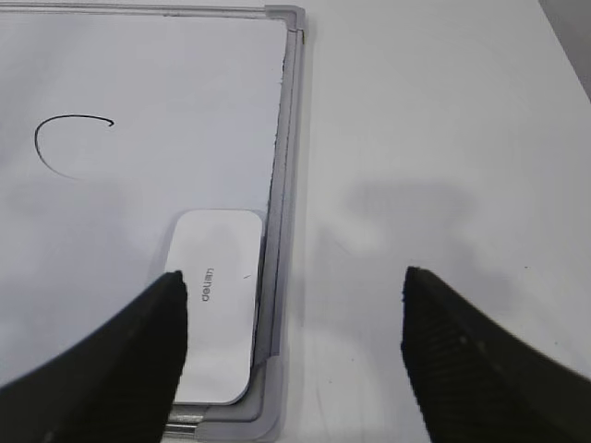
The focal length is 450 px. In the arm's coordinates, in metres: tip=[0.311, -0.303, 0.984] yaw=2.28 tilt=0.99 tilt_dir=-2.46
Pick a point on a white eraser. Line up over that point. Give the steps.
White eraser: at (214, 249)
Going straight down, the gripper lands at: (279, 405)
Offset right in the image ≈ -0.044 m
Offset up in the image ≈ 0.094 m
Image right, in the arm's axes = (cos(yaw), sin(yaw)) = (cos(2.28), sin(2.28)) = (-0.651, 0.759)
Image up, in the arm's axes = (-sin(yaw), cos(yaw)) = (-0.759, -0.651)
Move = offset right × image right + offset up × image up = -0.044 × (-0.651, 0.759) + 0.094 × (-0.759, -0.651) = (-0.043, -0.095) m
Target = tip + move = (0.311, -0.303) + (-0.043, -0.095) = (0.268, -0.398) m
Length of the move = √((-0.043)² + (-0.095)²) = 0.104 m
Lined up before moving (within 0.02 m)? 0.104 ≥ 0.02, so no
